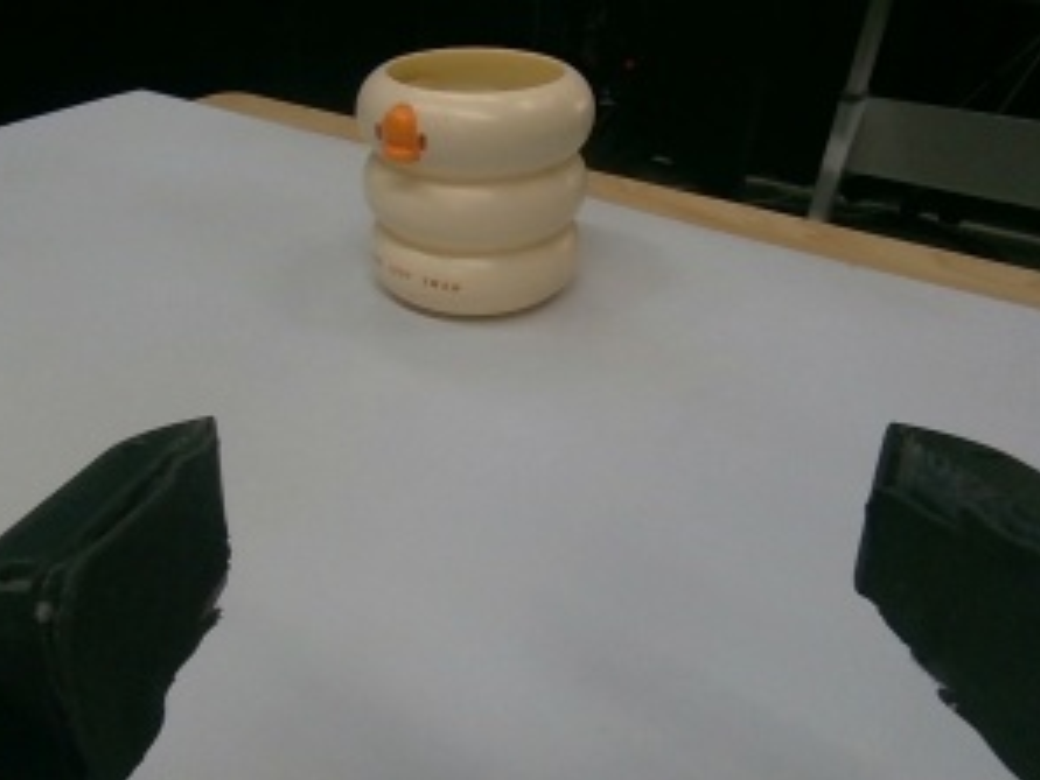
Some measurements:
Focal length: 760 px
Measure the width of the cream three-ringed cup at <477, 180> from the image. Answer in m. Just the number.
0.096
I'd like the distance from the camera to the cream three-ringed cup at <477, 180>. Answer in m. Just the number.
0.308
